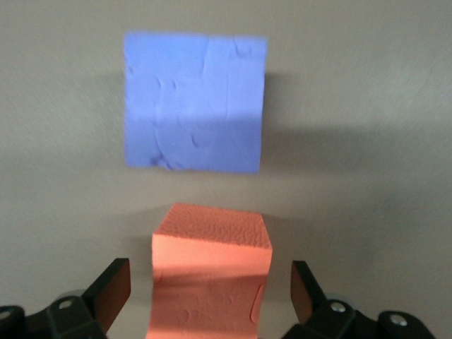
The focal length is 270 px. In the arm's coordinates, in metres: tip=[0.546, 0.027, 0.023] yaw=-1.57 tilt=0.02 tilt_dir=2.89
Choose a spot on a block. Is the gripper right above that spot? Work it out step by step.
Block: pixel (212, 252)
Spot straight below the gripper: (211, 276)
Error right in the image ≈ 0.003 m
Error up in the image ≈ 0.027 m
Image right, in the arm's axes = (cos(yaw), sin(yaw)) = (cos(-1.57), sin(-1.57)) = (0.001, -1.000)
Image up, in the arm's axes = (-sin(yaw), cos(yaw)) = (1.000, 0.001)
Move = error right * image right + error up * image up = 0.003 * (0.001, -1.000) + 0.027 * (1.000, 0.001) = (0.027, -0.003) m
New position = tip + move = (0.546, 0.027) + (0.027, -0.003) = (0.573, 0.024) m
Distance to move = sqrt(0.027^2 + (-0.003)^2) = 0.027 m
Lined up (within 0.02 m)? 0.027 >= 0.02, so no
